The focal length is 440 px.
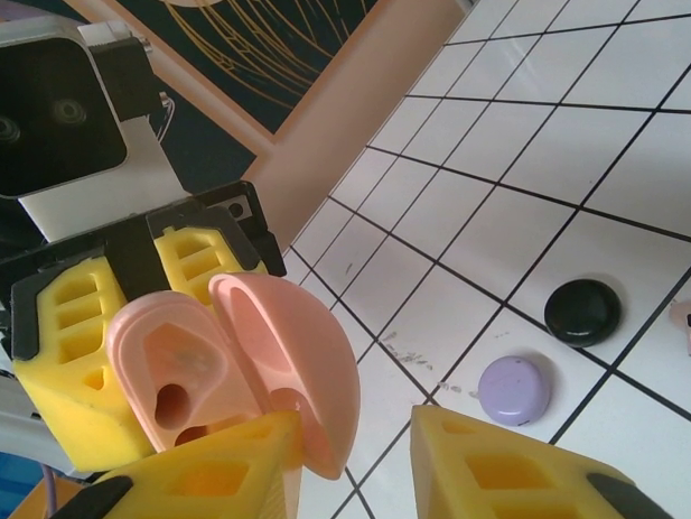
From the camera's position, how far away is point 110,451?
0.097 meters

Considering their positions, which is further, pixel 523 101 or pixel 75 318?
pixel 523 101

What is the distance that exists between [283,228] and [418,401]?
0.463 m

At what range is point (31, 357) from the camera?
10.4 cm

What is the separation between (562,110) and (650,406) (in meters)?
0.297

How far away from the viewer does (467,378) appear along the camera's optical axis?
0.353 metres

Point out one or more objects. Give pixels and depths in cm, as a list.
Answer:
- shut black case (584, 311): 29.6 cm
- shut light purple case (513, 388): 30.2 cm

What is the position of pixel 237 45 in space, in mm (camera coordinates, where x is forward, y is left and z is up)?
(652, 158, 314)

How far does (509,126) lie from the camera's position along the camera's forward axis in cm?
48.2

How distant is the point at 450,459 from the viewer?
0.067m

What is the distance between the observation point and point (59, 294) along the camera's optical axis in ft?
0.400

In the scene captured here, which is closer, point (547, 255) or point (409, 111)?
point (547, 255)

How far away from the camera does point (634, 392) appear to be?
26.4 cm

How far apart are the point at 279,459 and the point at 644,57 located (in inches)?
18.97

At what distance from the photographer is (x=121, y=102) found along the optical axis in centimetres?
14.4

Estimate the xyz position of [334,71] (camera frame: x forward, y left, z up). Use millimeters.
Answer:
(716, 18, 303)

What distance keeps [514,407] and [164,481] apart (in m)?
0.281

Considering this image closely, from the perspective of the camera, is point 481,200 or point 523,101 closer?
point 481,200
